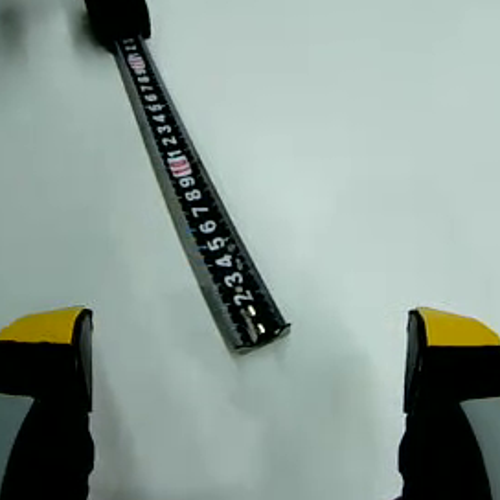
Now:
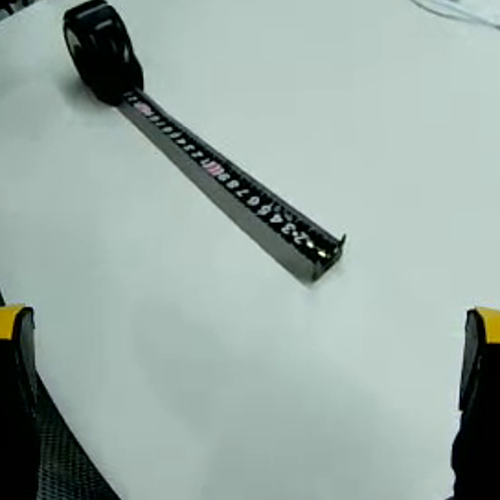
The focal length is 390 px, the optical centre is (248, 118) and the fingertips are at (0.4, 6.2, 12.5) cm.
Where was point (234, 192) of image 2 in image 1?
[189, 207]
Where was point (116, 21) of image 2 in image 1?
out of view
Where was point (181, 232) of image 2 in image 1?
[122, 236]
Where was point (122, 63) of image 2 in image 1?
[122, 5]
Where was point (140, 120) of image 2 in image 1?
[128, 78]
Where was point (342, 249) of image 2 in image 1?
[286, 332]
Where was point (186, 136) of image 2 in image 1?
[168, 112]
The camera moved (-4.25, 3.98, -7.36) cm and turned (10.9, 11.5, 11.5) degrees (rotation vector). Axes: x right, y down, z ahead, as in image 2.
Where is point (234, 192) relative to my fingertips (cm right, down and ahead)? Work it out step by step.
Match in image 1: (189, 207)
Lens distortion: small
Corrected for the turn = (189, 207) rotated by (-10.9, -11.5, -11.5) degrees = (128, 316)
Disparity in y = 316 - 192 = 124 px
Pixels from centre = 316 - 118 = 198 px
Depth = (focal length × move down - pixels from centre × move ahead) / disparity = (390 × 3.98 - 198 × (-7.36)) / 124 = (1552.2 - (-1457.28)) / 124 = 3009.48 / 124 = 24.3 cm
Right of the camera = (x - centre x) × depth / focal length = (234 - 248) × 24.3 / 390 = -0.9 cm
Down from the camera = (y - centre y) × depth / focal length = (192 - 118) × 24.3 / 390 = 4.6 cm
From the fingertips = (right, down, depth) - fingertips = (-0.9, 4.6, 24.3) - (0.4, 6.2, 12.5) = (-1.3, -1.6, 11.8) cm
Would closing now pinch that exact spot? no
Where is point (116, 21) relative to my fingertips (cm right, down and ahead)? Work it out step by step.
Match in image 1: out of view, so can't triangulate
Depth by eye ≈ 31.4 cm
Right of the camera ≈ -11.3 cm
Down from the camera ≈ -8.4 cm
From the fingertips = (right, down, depth) - fingertips = (-11.3, -8.4, 31.4) - (0.4, 6.2, 12.5) = (-11.7, -14.6, 18.9) cm
Would closing now pinch that exact spot? no
